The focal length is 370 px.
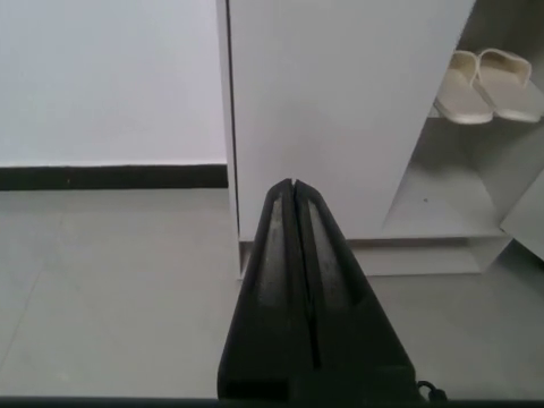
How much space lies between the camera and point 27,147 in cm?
72.6

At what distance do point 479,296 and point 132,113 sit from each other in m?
0.758

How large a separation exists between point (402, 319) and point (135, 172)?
60.9 centimetres

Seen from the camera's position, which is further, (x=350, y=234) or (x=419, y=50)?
(x=350, y=234)

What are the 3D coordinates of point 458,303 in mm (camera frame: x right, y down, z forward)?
(357, 191, 707)

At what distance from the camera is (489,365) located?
2.091 ft

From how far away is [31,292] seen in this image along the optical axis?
26.33 inches

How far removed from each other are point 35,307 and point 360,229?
597 millimetres

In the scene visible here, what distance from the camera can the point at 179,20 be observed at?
580 millimetres

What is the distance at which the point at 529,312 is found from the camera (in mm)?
702

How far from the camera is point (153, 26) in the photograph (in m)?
0.583

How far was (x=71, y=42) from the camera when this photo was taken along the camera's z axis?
59.3 centimetres

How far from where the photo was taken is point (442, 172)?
2.343 feet

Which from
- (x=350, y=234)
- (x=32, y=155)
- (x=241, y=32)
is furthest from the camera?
(x=32, y=155)

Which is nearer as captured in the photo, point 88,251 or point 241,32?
point 241,32

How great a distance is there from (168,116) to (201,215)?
8.47 inches

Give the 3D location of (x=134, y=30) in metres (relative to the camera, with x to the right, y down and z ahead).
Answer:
(-0.223, -0.281, 0.585)
